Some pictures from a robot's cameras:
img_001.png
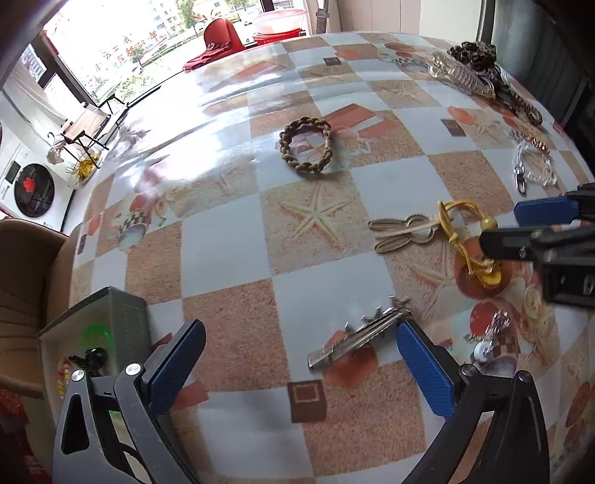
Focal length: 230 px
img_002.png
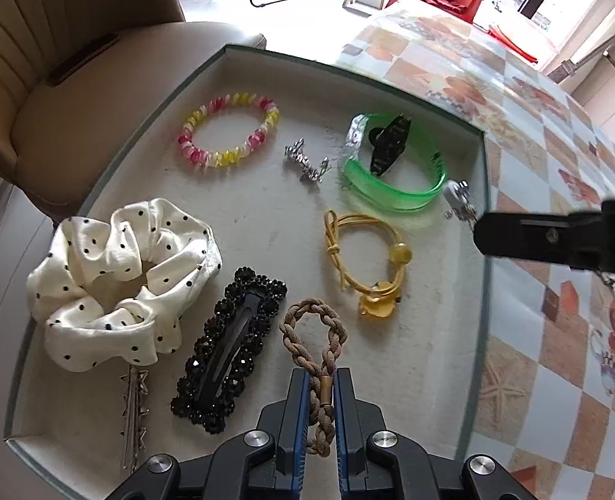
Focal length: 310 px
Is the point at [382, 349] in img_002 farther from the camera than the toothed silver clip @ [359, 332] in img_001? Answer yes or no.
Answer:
yes
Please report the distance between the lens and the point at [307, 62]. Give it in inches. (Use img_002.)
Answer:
~8.0 inches
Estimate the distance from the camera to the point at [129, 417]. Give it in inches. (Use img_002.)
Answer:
~4.6 inches
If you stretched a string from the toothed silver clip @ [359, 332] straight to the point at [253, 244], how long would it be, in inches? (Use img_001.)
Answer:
~3.2 inches
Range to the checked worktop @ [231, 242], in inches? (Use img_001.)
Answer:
~5.8 inches
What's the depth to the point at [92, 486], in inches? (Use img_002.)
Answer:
~3.8 inches
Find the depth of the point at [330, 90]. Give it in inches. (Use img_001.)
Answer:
~7.6 inches
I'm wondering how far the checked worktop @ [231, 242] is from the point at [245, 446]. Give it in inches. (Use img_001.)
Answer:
~5.2 inches
